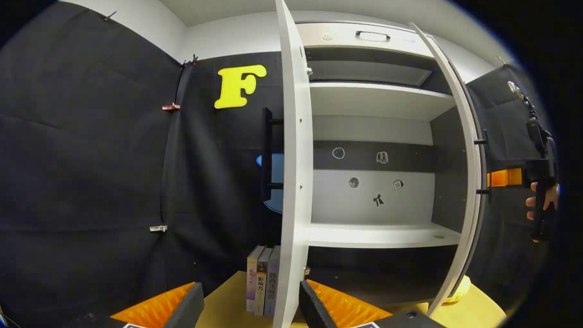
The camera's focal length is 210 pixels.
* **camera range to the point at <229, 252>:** 36.3 in.
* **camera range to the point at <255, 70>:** 40.9 in.
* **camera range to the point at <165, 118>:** 35.3 in.
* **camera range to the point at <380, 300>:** 16.4 in.
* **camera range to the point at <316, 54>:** 22.2 in.
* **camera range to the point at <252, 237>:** 36.7 in.
